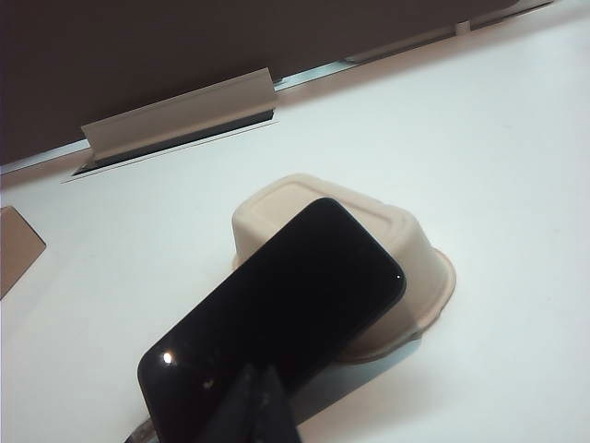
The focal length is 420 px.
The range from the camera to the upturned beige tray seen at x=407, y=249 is 255 mm.
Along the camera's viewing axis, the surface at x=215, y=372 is 235 mm out.
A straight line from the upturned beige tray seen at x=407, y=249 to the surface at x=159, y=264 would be 260 mm long.
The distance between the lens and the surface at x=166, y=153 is 681 mm.
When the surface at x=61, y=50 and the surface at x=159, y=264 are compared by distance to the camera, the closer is the surface at x=159, y=264.
